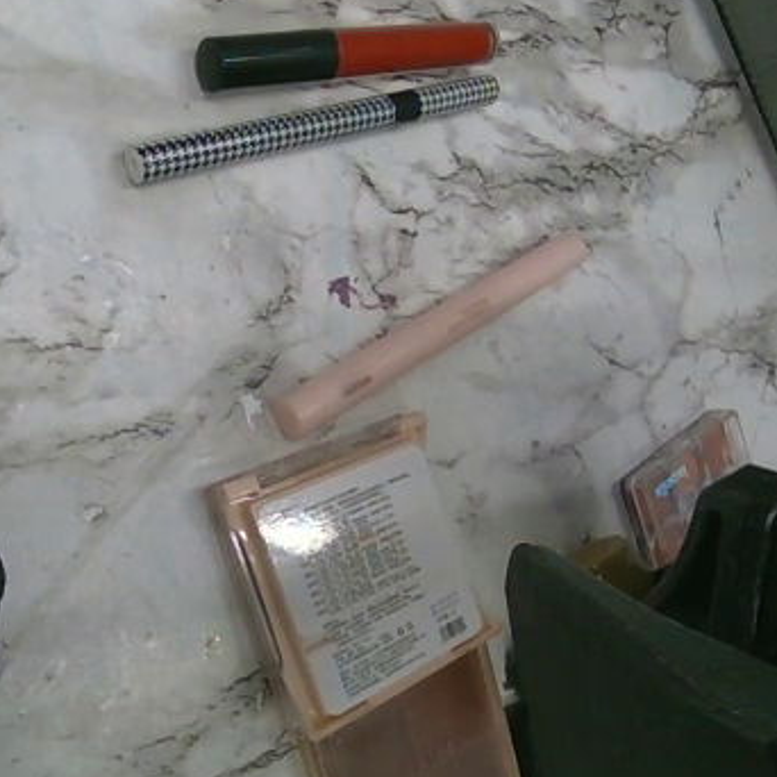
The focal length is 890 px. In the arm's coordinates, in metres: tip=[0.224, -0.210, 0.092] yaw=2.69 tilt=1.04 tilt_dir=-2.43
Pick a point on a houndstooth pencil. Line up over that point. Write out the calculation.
Houndstooth pencil: pixel (201, 151)
Where the gripper would land: (80, 540)
Offset right in the image ≈ 0.027 m
Offset up in the image ≈ 0.098 m
Image right, in the arm's axes = (cos(yaw), sin(yaw)) = (cos(2.69), sin(2.69)) = (-0.900, 0.436)
Image up, in the arm's axes = (-sin(yaw), cos(yaw)) = (-0.436, -0.900)
Move = offset right × image right + offset up × image up = 0.027 × (-0.900, 0.436) + 0.098 × (-0.436, -0.900) = (-0.067, -0.076) m
Goal = tip + move = (0.224, -0.210) + (-0.067, -0.076) = (0.157, -0.286) m
Length of the move = √((-0.067)² + (-0.076)²) = 0.101 m
Lined up to begin with (within 0.02 m)? 0.101 ≥ 0.02, so no
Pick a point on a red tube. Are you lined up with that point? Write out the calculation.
Red tube: pixel (387, 48)
Where the gripper would land: (80, 540)
Offset right in the image ≈ 0.083 m
Offset up in the image ≈ 0.137 m
Image right, in the arm's axes = (cos(yaw), sin(yaw)) = (cos(2.69), sin(2.69)) = (-0.900, 0.436)
Image up, in the arm's axes = (-sin(yaw), cos(yaw)) = (-0.436, -0.900)
Move = offset right × image right + offset up × image up = 0.083 × (-0.900, 0.436) + 0.137 × (-0.436, -0.900) = (-0.134, -0.087) m
Goal = tip + move = (0.224, -0.210) + (-0.134, -0.087) = (0.090, -0.297) m
Length of the move = √((-0.134)² + (-0.087)²) = 0.160 m
Lined up (within 0.02 m)? 0.160 ≥ 0.02, so no
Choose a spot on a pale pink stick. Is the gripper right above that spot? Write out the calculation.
Pale pink stick: pixel (301, 412)
Where the gripper would land: (80, 540)
Offset right in the image ≈ 0.057 m
Offset up in the image ≈ 0.032 m
Image right, in the arm's axes = (cos(yaw), sin(yaw)) = (cos(2.69), sin(2.69)) = (-0.900, 0.436)
Image up, in the arm's axes = (-sin(yaw), cos(yaw)) = (-0.436, -0.900)
Move = offset right × image right + offset up × image up = 0.057 × (-0.900, 0.436) + 0.032 × (-0.436, -0.900) = (-0.065, -0.004) m
Goal = tip + move = (0.224, -0.210) + (-0.065, -0.004) = (0.159, -0.214) m
Length of the move = √((-0.065)² + (-0.004)²) = 0.065 m
Lined up (within 0.02 m)? 0.065 ≥ 0.02, so no
